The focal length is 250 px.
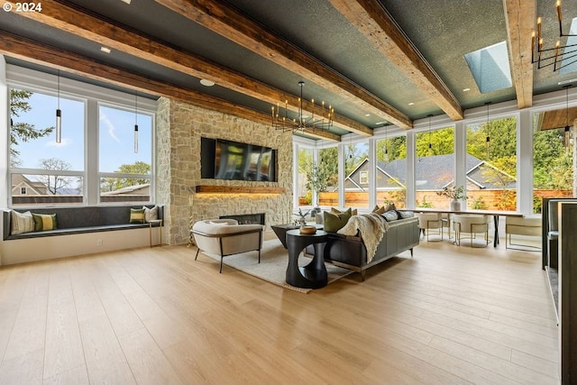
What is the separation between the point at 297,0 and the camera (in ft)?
9.53

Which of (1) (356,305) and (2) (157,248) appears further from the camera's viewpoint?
(2) (157,248)

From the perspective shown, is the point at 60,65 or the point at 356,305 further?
the point at 60,65

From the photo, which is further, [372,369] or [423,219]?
[423,219]

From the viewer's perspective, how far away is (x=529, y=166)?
6.03 metres

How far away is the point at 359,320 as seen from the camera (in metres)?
2.40

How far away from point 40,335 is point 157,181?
452 cm

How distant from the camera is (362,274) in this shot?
3.50 metres

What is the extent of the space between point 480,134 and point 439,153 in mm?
1058

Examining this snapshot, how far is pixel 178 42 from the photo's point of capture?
3.81 metres

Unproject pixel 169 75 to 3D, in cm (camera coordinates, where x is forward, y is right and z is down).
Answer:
(499, -233, -231)

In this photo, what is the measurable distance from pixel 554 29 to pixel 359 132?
517cm

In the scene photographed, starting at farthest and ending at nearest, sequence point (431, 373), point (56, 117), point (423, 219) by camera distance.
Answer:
point (423, 219)
point (56, 117)
point (431, 373)

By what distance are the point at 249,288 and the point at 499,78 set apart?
21.0 feet

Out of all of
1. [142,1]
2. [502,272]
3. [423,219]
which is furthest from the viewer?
[423,219]

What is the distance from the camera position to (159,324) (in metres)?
2.33

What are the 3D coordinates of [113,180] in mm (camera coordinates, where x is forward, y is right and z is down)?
(5695, -3935, -263)

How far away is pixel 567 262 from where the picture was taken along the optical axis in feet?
5.27

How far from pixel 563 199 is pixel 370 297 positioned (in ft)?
10.9

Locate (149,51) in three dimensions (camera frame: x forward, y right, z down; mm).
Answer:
(3615, -1984, -2004)

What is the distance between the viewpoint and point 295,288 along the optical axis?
3.18 meters

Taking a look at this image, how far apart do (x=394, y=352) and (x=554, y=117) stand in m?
7.34

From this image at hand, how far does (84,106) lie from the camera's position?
17.4ft
